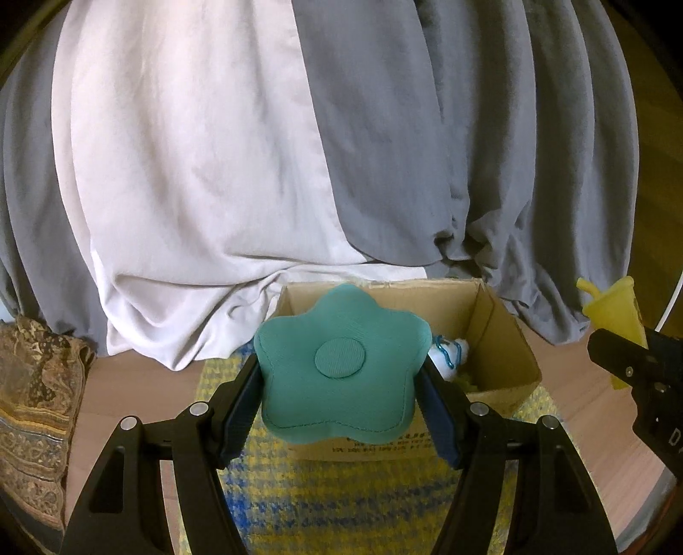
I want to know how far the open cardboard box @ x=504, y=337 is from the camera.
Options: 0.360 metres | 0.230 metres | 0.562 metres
0.230 metres
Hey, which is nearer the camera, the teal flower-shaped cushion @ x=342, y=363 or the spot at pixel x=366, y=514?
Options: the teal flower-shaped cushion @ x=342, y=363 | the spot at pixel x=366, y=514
the teal flower-shaped cushion @ x=342, y=363
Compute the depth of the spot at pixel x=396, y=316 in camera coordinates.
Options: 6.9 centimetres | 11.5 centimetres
11.5 centimetres
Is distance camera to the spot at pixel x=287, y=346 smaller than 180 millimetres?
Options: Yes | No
Yes
